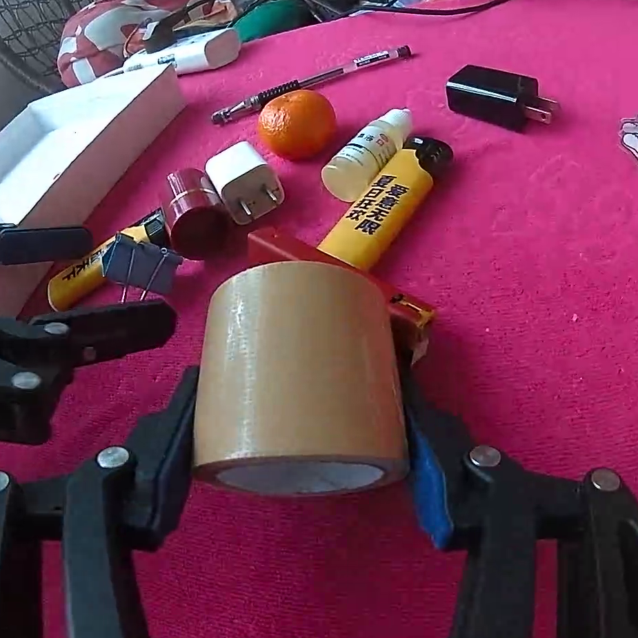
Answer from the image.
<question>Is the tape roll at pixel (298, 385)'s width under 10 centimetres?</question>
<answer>Yes</answer>
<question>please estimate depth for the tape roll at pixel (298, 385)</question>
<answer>8.4 centimetres</answer>
